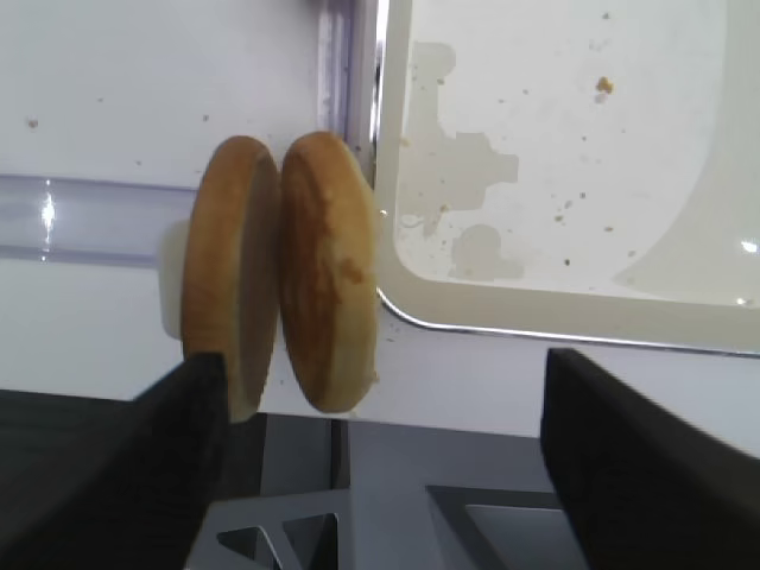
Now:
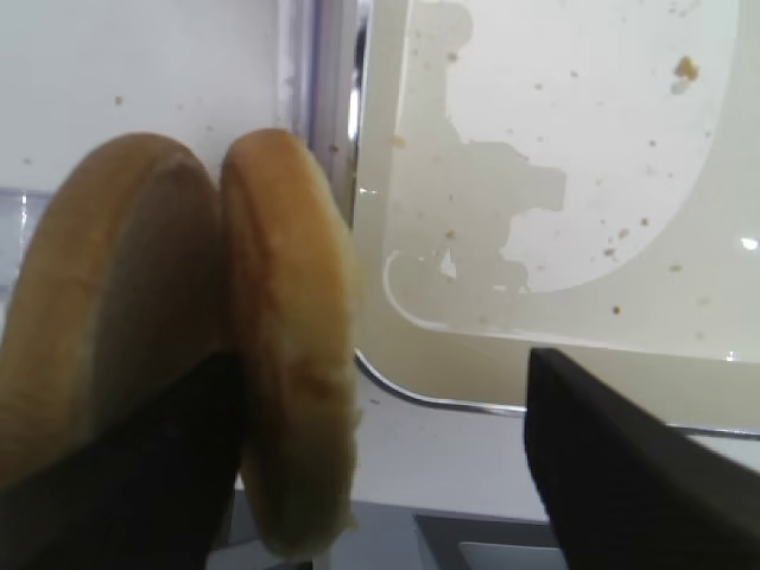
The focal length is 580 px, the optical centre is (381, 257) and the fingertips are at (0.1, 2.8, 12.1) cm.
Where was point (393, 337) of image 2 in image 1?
[403, 285]
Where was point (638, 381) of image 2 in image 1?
[584, 314]
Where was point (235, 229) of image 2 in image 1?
[297, 195]
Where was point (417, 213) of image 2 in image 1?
[418, 192]
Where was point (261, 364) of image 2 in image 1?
[319, 272]
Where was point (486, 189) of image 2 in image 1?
[467, 173]
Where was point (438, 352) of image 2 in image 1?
[437, 295]
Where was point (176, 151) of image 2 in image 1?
[263, 148]
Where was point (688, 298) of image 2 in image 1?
[619, 252]
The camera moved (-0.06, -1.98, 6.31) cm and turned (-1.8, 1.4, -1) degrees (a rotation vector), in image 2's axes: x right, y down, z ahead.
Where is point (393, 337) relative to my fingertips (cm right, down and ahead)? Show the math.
Same point in image 1: (403, 285)
Lens distortion: small
Corrected for the turn = (403, 285) rotated by (1.8, -1.4, 1) degrees = (388, 267)
Shift in y = 267 - 337 = -70 px
Pixels from centre = 267 - 257 = 10 px
Depth = (focal length × move down - pixels from centre × move ahead) / shift = (580 × (-1.98) - 10 × 6.31) / (-70) = (-1148.4 - 63.1) / (-70) = -1211.5 / (-70) = 17.3 cm
Right of the camera = (x - centre x) × depth / focal length = (393 - 381) × 17.3 / 580 = 0.4 cm
Down from the camera = (y - centre y) × depth / focal length = (337 - 257) × 17.3 / 580 = 2.4 cm
Offset = (right, down, depth) - fingertips = (0.4, 2.4, 17.3) - (0.1, 2.8, 12.1) = (0.3, -0.4, 5.2) cm
If I closed now, would that point be between the fingertips? no
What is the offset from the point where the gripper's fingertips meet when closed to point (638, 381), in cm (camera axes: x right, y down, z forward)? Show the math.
Same point in image 1: (584, 314)
Lens distortion: small
Corrected for the turn = (584, 314) rotated by (1.8, -1.4, 1) degrees = (567, 299)
Shift in y = 299 - 381 = -82 px
Pixels from centre = 299 - 257 = 42 px
Depth = (focal length × move down - pixels from centre × move ahead) / shift = (580 × (-1.98) - 42 × 6.31) / (-82) = (-1148.4 - 265.02) / (-82) = -1413.42 / (-82) = 17.2 cm
Right of the camera = (x - centre x) × depth / focal length = (638 - 381) × 17.2 / 580 = 7.6 cm
Down from the camera = (y - centre y) × depth / focal length = (381 - 257) × 17.2 / 580 = 3.7 cm
Offset = (right, down, depth) - fingertips = (7.6, 3.7, 17.2) - (0.1, 2.8, 12.1) = (7.5, 0.9, 5.1) cm
If I closed now, would that point be between the fingertips? no
